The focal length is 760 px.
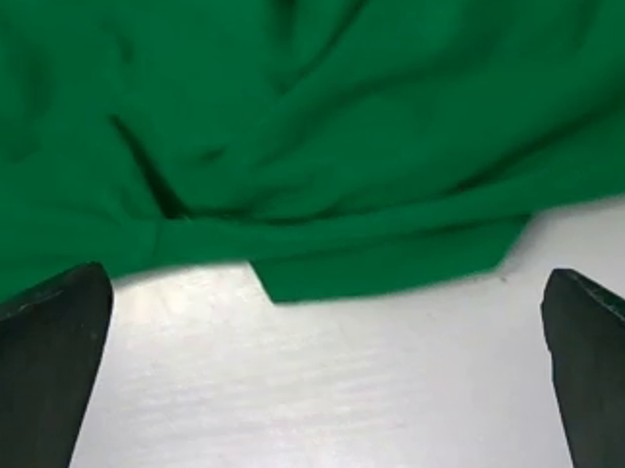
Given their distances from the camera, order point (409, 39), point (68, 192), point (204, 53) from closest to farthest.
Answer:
point (409, 39), point (204, 53), point (68, 192)

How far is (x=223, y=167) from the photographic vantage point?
0.331m

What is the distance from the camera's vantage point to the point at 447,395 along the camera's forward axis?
1.058 feet

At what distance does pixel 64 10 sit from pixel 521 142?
230mm

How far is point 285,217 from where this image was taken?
329mm

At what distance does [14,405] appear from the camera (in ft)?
0.371

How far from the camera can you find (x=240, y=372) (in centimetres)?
34.9

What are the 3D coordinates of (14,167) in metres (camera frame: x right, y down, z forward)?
(-0.149, -0.034, 0.386)

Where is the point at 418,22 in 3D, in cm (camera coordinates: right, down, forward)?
(4.2, -8.4, 29.4)

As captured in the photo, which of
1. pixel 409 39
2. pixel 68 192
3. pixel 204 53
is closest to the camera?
pixel 409 39

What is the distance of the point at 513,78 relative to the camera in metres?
0.290

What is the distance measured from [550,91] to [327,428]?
170 millimetres

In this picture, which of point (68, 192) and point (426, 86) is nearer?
point (426, 86)

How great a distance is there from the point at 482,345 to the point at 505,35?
12.8 centimetres

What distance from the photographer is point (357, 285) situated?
330 millimetres

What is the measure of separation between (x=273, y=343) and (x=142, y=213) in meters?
0.087

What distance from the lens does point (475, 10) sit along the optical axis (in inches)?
11.40

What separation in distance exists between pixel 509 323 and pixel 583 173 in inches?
2.80

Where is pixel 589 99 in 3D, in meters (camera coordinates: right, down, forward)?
(0.106, -0.051, 0.283)

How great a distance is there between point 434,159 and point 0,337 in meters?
0.212

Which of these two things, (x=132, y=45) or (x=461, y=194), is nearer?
(x=461, y=194)

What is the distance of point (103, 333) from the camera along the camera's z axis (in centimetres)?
15.1

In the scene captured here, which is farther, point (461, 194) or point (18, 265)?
point (18, 265)
